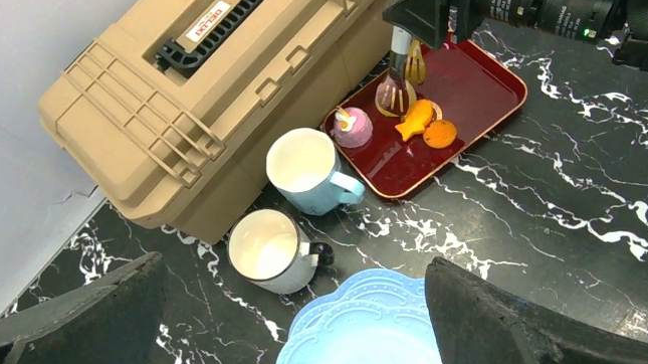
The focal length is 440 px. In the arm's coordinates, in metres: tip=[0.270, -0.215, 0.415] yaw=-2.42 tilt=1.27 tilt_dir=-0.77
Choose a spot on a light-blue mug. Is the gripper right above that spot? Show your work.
Light-blue mug: pixel (301, 160)
Where the gripper would land: (361, 326)
Offset right in the image: about -0.072 m
Offset up in the image: about 0.202 m
Image right, in the arm's axes = (cos(yaw), sin(yaw)) = (cos(-2.42), sin(-2.42)) = (-0.751, -0.661)
Image up, in the arm's axes = (-sin(yaw), cos(yaw)) = (0.661, -0.751)
Move = offset right * image right + offset up * image up = -0.072 * (-0.751, -0.661) + 0.202 * (0.661, -0.751) = (0.188, -0.104) m
Target = tip + move = (0.270, -0.215) + (0.188, -0.104) = (0.458, -0.319) m
Length of the move = sqrt(0.188^2 + (-0.104)^2) = 0.215 m
Lined up (within 0.02 m)? 0.215 >= 0.02, so no
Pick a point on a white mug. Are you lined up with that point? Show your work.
White mug: pixel (272, 252)
Where the gripper would land: (361, 326)
Offset right in the image: about -0.111 m
Offset up in the image: about 0.099 m
Image right, in the arm's axes = (cos(yaw), sin(yaw)) = (cos(-2.42), sin(-2.42)) = (-0.751, -0.661)
Image up, in the arm's axes = (-sin(yaw), cos(yaw)) = (0.661, -0.751)
Move = offset right * image right + offset up * image up = -0.111 * (-0.751, -0.661) + 0.099 * (0.661, -0.751) = (0.149, -0.001) m
Target = tip + move = (0.270, -0.215) + (0.149, -0.001) = (0.419, -0.216) m
Length of the move = sqrt(0.149^2 + (-0.001)^2) = 0.149 m
Lined up (within 0.02 m)? 0.149 >= 0.02, so no
